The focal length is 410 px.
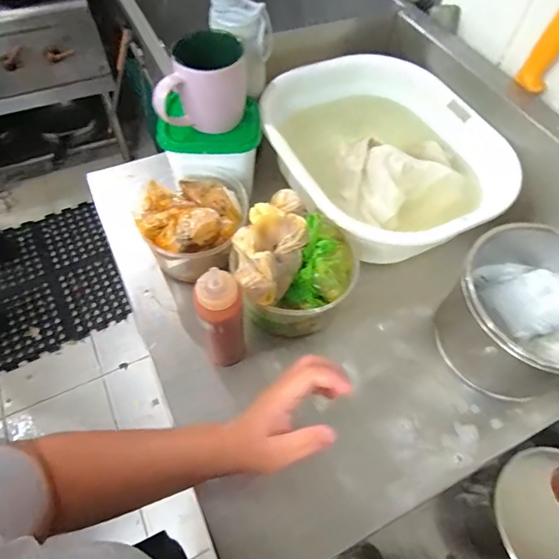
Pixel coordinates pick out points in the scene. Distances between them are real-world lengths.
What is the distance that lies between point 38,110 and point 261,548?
1607mm

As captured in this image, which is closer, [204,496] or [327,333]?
[204,496]

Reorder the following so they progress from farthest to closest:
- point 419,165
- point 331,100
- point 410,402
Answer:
point 331,100
point 419,165
point 410,402

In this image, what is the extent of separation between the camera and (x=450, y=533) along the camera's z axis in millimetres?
666

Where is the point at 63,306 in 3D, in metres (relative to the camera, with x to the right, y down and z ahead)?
(-0.748, 0.094, 1.404)

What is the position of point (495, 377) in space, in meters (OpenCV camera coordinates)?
(0.256, 0.116, 0.481)

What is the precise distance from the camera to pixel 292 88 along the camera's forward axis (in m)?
0.62

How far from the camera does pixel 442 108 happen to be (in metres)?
0.69

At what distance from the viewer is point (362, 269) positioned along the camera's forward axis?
1.812 ft

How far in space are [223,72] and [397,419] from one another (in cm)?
43.6

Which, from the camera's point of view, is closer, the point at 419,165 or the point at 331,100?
the point at 419,165

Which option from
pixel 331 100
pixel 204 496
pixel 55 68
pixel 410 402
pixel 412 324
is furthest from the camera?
pixel 55 68

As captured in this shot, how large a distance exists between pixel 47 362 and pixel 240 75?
1203mm

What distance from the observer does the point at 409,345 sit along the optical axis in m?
0.51

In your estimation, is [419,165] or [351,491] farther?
[419,165]

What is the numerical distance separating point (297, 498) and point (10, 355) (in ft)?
4.06

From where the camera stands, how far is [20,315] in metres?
1.35

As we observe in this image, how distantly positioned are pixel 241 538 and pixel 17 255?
1535 mm

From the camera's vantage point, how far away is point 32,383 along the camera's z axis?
4.156 ft

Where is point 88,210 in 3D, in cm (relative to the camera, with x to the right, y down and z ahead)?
(-77.8, -28.2, 165.7)

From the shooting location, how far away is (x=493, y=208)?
509mm

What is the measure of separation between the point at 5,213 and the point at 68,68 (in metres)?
0.68

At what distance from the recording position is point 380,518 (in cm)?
41.3
